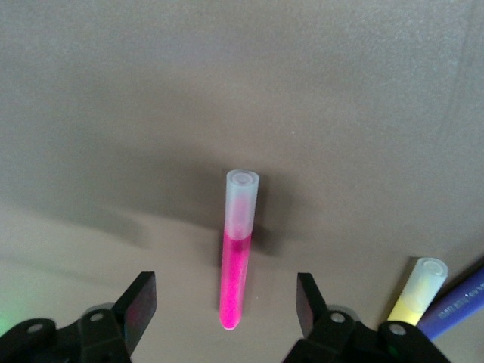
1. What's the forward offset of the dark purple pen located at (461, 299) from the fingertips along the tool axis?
0.6 cm
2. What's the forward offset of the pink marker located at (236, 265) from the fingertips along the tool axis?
0.8 cm
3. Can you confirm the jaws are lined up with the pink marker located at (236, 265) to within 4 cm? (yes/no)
yes
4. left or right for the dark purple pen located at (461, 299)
right
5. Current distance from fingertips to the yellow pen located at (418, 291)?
11.2 cm
